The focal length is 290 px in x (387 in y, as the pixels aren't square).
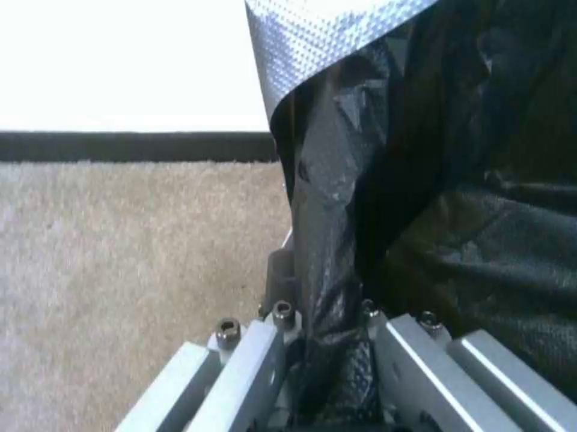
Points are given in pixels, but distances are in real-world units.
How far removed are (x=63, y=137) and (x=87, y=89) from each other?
0.349 ft

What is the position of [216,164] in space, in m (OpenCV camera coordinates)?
(-0.138, -0.079, 0.570)

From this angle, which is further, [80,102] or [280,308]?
[80,102]

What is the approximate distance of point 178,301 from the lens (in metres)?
0.452

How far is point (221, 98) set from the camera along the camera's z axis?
48.7 cm

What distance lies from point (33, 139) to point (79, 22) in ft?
0.731

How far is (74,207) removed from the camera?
505 millimetres

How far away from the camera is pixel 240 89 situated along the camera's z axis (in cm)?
48.0

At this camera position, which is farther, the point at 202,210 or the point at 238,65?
the point at 202,210

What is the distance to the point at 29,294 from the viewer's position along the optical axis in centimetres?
43.1

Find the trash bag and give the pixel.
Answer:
(384, 198)

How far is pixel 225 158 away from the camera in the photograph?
1.877 feet

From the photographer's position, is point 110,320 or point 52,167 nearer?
point 110,320

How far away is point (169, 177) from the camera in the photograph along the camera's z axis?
0.547m

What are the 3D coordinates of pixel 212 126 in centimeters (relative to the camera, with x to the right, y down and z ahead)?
(-13.5, -12.3, 52.5)

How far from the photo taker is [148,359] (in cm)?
41.1

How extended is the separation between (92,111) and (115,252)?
178 millimetres

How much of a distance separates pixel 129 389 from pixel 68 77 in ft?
1.153
